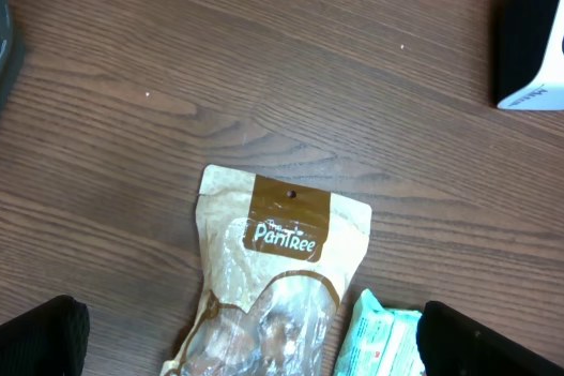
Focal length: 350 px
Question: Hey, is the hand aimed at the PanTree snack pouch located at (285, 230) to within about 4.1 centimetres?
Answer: No.

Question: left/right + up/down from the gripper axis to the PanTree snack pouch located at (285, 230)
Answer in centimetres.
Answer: Right: 3.0 centimetres / down: 8.0 centimetres.

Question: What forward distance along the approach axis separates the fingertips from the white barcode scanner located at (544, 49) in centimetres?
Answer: 22.5 centimetres.

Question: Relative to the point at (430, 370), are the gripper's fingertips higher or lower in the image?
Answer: Higher.

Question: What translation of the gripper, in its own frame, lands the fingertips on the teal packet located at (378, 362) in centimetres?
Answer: Right: 10.8 centimetres / down: 18.2 centimetres / forward: 12.7 centimetres.

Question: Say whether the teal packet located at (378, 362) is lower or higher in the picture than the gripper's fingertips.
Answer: Lower.

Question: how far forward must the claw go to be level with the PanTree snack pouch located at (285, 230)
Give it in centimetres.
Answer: 17.1 centimetres.

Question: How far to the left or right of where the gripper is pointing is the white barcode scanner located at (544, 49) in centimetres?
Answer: Right: 23.4 centimetres.

